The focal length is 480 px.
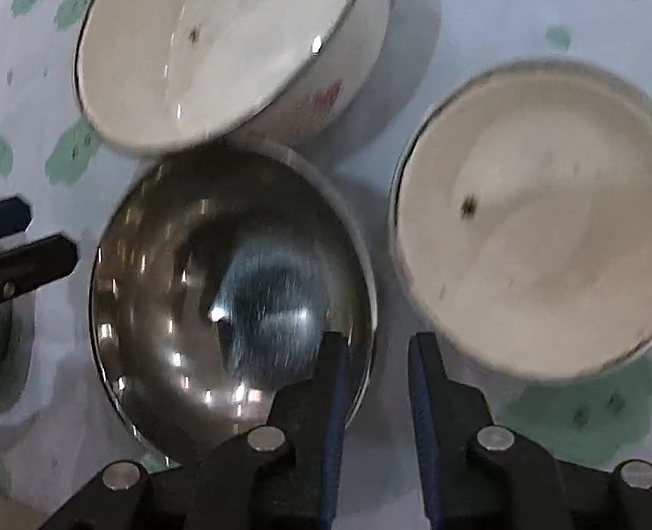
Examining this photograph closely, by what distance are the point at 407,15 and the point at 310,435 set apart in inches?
7.72

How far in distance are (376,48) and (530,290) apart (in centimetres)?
11.8

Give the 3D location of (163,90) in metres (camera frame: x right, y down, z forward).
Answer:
(-0.098, -0.100, 0.255)

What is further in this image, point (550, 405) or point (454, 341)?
point (550, 405)

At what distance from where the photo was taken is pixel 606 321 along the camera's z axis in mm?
145

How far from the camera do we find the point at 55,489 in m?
0.258

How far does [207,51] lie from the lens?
0.818ft

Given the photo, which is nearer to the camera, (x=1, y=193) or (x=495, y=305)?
(x=495, y=305)

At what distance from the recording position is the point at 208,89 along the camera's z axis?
0.246 meters

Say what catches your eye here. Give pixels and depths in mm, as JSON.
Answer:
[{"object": "smaller white bowl", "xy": [548, 218], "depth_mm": 175}, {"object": "steel bowl", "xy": [229, 302], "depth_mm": 198}, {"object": "large white bowl", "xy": [229, 2], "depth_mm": 247}]

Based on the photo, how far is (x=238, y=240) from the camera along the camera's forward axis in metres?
0.194

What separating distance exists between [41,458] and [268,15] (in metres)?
0.325

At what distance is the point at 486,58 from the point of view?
0.618 ft

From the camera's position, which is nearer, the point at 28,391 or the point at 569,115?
the point at 569,115

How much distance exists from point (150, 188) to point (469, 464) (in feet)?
0.547

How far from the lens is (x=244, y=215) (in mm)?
189

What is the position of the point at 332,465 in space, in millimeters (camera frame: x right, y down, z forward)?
(1, 37, 83)

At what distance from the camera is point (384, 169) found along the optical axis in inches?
7.99
